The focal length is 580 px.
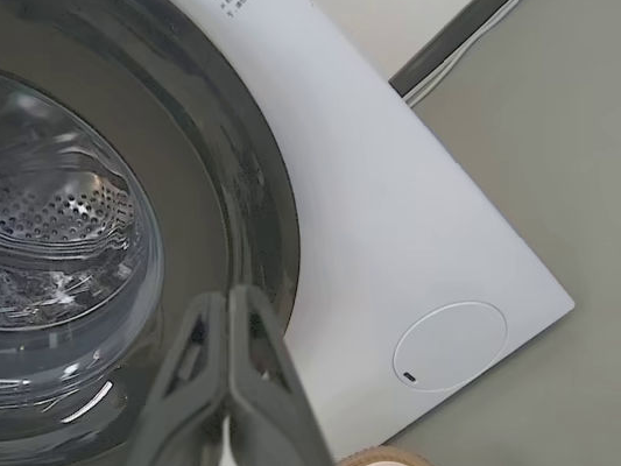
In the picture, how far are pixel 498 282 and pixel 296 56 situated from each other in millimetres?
271

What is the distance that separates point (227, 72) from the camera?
321mm

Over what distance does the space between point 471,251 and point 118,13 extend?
1.075 feet

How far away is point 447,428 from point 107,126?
0.451 metres

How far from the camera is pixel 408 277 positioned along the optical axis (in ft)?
1.580

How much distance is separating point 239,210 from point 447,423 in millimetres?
356

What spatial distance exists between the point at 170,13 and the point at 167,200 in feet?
0.377

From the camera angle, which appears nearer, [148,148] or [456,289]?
[148,148]

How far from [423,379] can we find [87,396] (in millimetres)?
302

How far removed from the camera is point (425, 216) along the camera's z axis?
0.450 meters

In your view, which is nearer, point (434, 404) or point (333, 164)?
point (333, 164)

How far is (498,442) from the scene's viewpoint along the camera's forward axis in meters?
0.556

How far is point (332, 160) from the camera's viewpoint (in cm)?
40.1

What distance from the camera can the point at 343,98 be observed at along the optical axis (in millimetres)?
377

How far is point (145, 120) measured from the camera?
0.317 meters

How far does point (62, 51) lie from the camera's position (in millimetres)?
284

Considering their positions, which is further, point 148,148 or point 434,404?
point 434,404

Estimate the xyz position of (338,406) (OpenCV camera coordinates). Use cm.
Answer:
(2.4, 16.2, 55.0)

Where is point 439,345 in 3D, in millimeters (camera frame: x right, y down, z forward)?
(112, 99, 533)

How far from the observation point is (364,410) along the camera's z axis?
1.845 feet

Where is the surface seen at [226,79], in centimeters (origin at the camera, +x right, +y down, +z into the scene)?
(-4.8, -8.8, 32.2)
